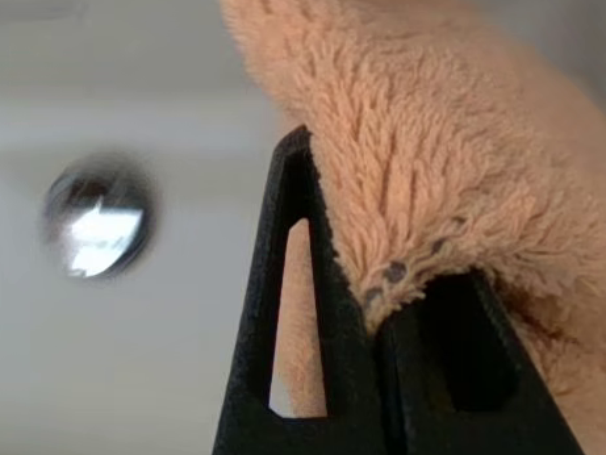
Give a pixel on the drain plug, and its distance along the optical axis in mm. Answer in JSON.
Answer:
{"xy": [96, 215], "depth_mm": 530}

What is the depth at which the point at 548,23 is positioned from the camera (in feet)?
1.096

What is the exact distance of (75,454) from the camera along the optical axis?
1.716ft

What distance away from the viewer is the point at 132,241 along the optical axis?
1.704 ft

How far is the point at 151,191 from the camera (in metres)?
0.523

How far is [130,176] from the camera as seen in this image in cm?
52.9

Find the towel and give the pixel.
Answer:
[468, 143]

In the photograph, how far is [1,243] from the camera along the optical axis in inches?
22.01

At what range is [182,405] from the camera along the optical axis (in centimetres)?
49.9
